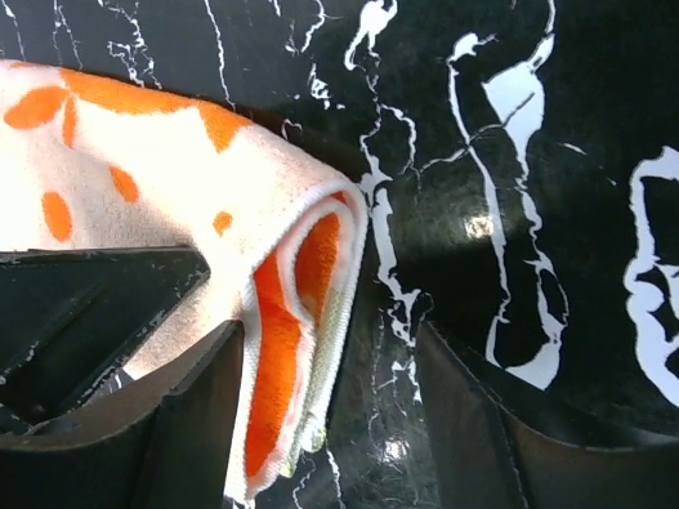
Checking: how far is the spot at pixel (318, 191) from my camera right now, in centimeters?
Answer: The camera is 14.1 cm from the spot at pixel (318, 191).
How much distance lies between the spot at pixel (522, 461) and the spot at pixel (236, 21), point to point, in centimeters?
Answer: 16.4 cm or so.
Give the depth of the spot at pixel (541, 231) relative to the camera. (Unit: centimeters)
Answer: Approximately 12.9 cm.
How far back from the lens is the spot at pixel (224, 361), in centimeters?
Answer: Roughly 12.3 cm from the viewpoint.
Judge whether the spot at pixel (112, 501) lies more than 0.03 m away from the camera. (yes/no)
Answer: yes
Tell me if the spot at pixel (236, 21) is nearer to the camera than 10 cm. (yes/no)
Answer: no
